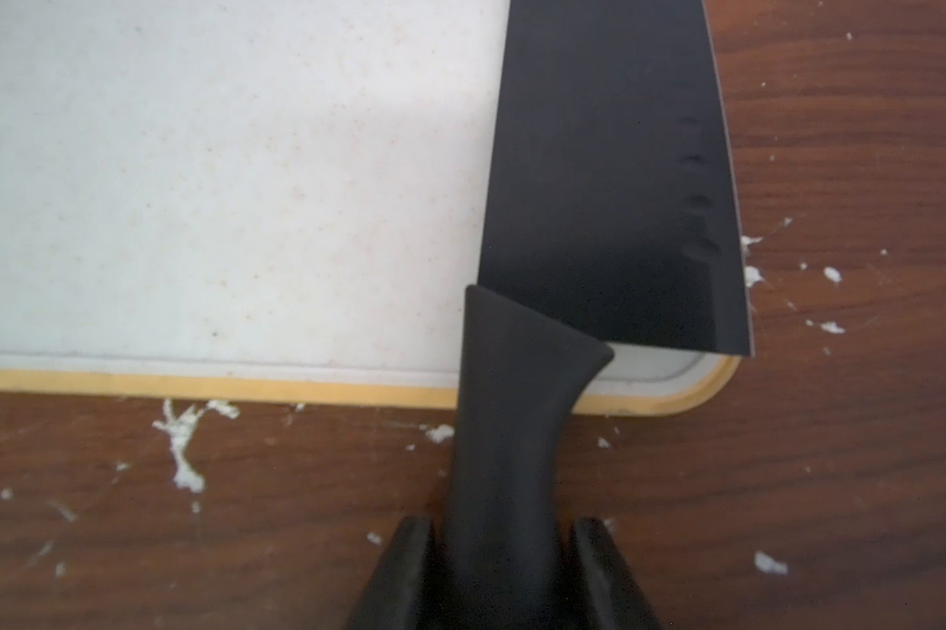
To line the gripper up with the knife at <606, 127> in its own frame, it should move 35mm to the right and 68mm up.
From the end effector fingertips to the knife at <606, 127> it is 104mm.
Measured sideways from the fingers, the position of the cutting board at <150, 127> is 102mm to the left.
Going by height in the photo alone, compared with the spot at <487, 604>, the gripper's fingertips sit higher.
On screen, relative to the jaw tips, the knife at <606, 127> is higher.
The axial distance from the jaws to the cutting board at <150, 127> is 73mm.
